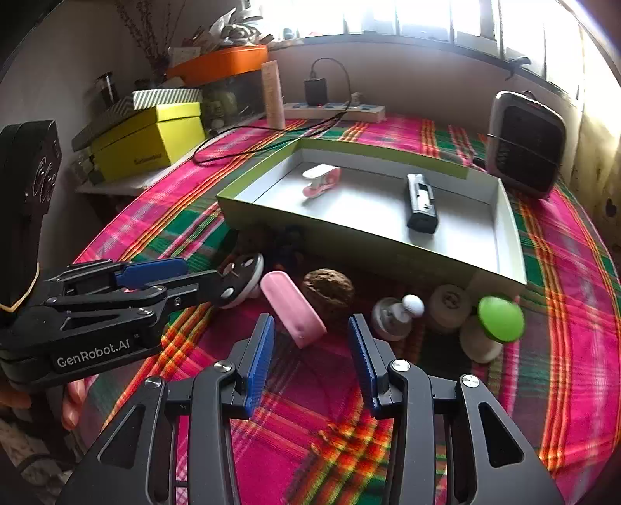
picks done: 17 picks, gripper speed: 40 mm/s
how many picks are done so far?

17 picks

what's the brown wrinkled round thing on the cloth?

It looks like a walnut still in its shell.

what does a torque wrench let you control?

how tightly a fastener is turned

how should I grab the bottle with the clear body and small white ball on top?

Close gently around its body and lift it straight up, since it may be slick or breakable.

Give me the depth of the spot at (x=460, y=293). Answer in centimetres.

12.3

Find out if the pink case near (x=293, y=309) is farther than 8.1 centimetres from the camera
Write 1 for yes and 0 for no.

1

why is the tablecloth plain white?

It isn't plain white, it's a bright plaid with pink, green and orange.

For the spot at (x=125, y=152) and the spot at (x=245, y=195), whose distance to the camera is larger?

spot at (x=125, y=152)

